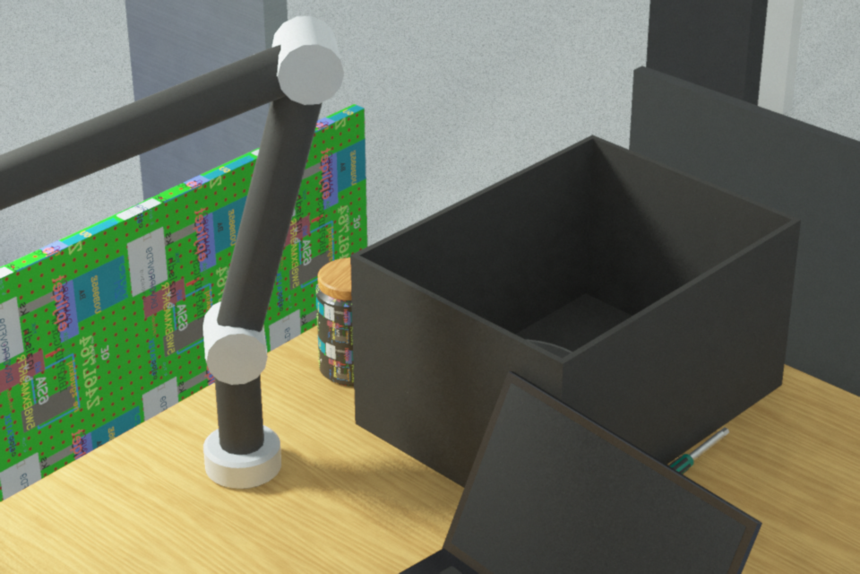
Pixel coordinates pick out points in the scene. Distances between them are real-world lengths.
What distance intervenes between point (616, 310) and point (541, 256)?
0.441 ft

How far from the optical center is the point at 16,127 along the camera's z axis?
459.8cm

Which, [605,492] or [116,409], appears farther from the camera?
[116,409]

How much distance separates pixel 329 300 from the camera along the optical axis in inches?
83.26

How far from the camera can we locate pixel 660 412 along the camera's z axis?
198.6cm

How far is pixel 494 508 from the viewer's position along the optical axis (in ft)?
6.094

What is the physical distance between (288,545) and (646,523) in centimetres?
39.9

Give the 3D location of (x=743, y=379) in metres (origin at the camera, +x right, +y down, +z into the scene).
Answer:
(0.352, 0.104, 2.095)

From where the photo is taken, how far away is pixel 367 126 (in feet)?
15.082

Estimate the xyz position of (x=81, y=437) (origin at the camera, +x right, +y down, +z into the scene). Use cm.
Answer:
(-44.3, 19.1, 237.6)

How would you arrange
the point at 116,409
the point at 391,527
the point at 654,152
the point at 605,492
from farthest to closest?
the point at 654,152 > the point at 116,409 > the point at 391,527 > the point at 605,492

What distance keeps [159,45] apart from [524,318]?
1634 mm

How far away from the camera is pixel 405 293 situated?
1.949m

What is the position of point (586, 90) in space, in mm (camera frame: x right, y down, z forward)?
(400, -503, 4774)

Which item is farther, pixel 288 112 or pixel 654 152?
pixel 654 152

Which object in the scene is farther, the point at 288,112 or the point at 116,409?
the point at 116,409

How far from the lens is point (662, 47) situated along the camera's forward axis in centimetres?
364.2

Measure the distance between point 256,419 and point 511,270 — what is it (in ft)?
1.282

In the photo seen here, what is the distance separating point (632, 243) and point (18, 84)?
2.914 meters

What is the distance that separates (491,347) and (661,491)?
25.4cm

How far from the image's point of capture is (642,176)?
219.3 cm

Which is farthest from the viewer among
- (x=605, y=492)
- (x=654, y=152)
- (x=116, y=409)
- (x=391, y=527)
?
(x=654, y=152)

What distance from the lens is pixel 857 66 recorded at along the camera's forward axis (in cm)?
489.2
